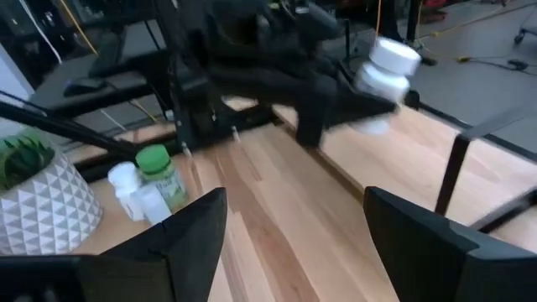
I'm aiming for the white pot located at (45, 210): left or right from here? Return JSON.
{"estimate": "left"}

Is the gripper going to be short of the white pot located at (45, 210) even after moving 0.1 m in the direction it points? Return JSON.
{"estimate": true}

